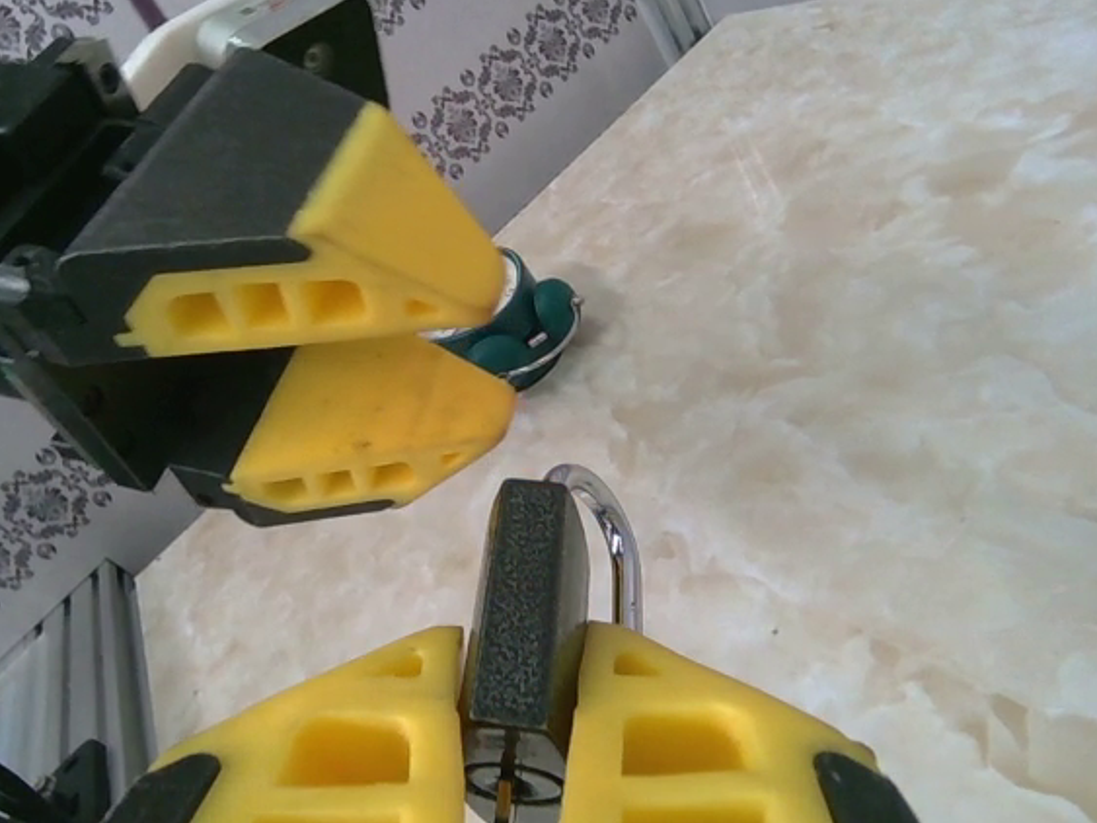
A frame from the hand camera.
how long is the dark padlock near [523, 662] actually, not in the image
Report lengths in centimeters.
3.0
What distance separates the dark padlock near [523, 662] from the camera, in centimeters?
7.3
